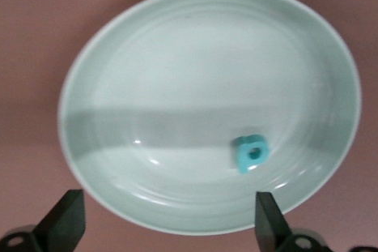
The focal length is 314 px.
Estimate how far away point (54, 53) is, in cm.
20.4
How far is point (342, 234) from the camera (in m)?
0.304
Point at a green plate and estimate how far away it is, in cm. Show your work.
Location: (134, 65)
Opposite edges: (58, 131), (359, 88)
Apparent size = √((359 - 58)² + (131 - 88)²) = 304 px
True size ≈ 19.4 cm
Depth = focal length × true size / apparent size = 314 × 19.4 / 304 = 20.0 cm
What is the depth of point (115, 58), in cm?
19.9
